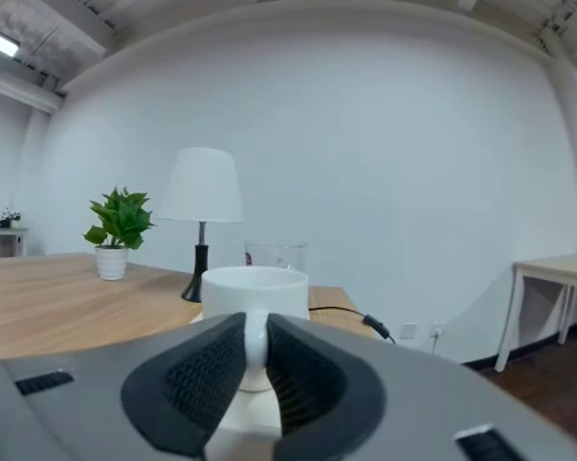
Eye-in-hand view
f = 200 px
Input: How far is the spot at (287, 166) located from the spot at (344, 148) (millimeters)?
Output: 324 millimeters
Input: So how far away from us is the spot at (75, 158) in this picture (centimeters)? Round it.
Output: 129 centimeters
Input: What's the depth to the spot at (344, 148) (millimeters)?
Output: 1045 millimeters
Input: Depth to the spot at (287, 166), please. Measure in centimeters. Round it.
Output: 108 centimeters
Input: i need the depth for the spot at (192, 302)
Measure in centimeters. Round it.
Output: 45 centimeters
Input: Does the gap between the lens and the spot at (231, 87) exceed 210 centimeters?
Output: no
